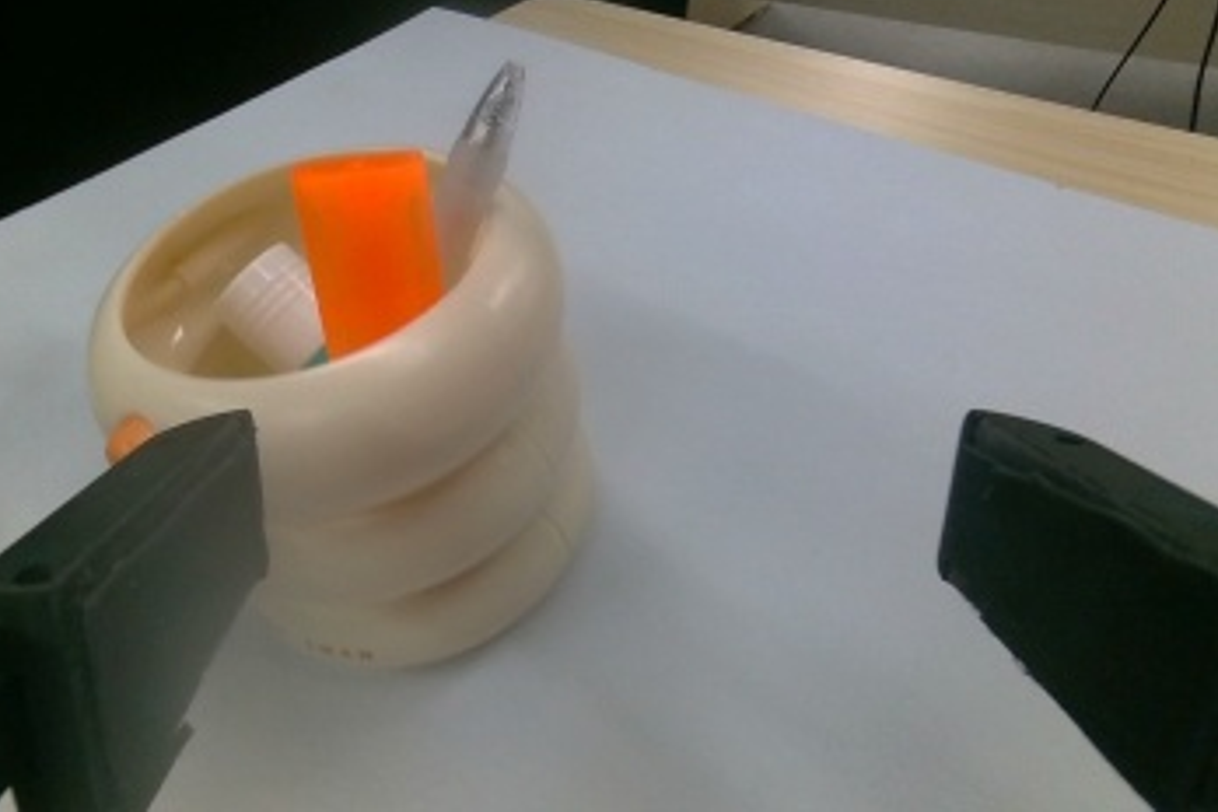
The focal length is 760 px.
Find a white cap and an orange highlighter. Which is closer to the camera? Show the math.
White cap: pixel (267, 302), depth ≈ 18.0 cm
Orange highlighter: pixel (365, 197), depth ≈ 13.3 cm
Depths: 13.3 < 18.0
Answer: orange highlighter
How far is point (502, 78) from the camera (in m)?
0.143
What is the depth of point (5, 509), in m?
0.255
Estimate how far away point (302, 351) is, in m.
0.181
